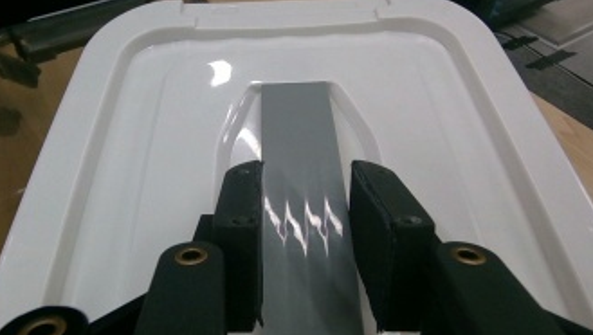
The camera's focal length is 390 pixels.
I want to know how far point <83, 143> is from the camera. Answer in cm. 10.4 cm
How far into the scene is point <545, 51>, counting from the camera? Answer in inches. 60.2 in
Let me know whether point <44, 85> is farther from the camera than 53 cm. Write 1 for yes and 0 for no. 0
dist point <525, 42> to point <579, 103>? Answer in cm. 35.4 cm
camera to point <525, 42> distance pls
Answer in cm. 156.5 cm
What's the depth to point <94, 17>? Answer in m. 0.272 m
